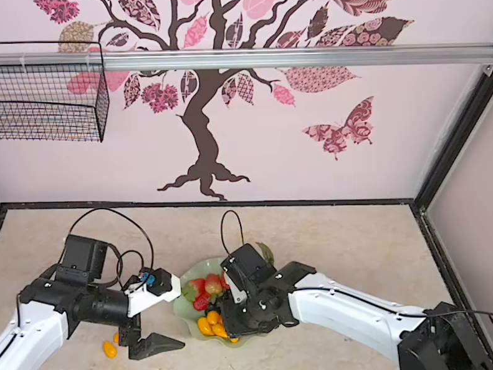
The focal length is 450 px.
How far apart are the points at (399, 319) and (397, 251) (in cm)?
67.2
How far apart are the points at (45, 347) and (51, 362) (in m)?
0.43
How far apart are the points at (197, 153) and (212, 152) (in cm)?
3.7
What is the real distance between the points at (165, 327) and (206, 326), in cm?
10.1
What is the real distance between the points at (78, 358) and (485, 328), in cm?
92.5
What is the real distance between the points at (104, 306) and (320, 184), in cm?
77.8
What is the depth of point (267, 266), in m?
0.74
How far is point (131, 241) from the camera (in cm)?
116.9
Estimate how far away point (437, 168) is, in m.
1.17
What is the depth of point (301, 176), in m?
1.24
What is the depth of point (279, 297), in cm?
66.2
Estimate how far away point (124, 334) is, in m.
0.72
